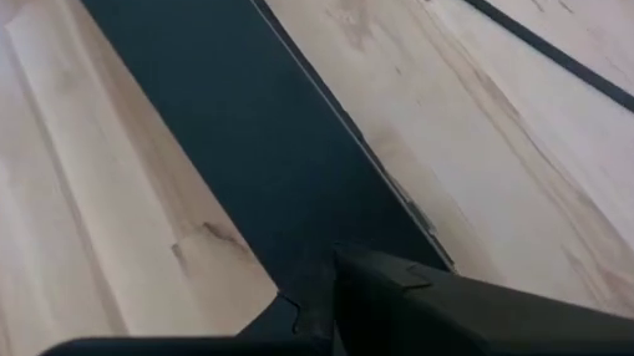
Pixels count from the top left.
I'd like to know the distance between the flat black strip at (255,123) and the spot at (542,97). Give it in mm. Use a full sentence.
Measured in 3D, the distance from the flat black strip at (255,123) to the spot at (542,97) is 125 millimetres.
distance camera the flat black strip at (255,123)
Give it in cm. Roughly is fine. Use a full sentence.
The camera is separated from the flat black strip at (255,123) by 18 centimetres.
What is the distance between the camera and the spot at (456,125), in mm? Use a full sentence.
From where the picture was taken, the spot at (456,125) is about 188 millimetres away.
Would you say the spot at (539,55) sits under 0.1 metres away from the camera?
no
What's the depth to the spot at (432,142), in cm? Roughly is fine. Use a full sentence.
The spot at (432,142) has a depth from the camera of 19 centimetres.
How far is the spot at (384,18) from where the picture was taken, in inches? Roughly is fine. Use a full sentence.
Relative to the camera, the spot at (384,18) sits at a depth of 8 inches.
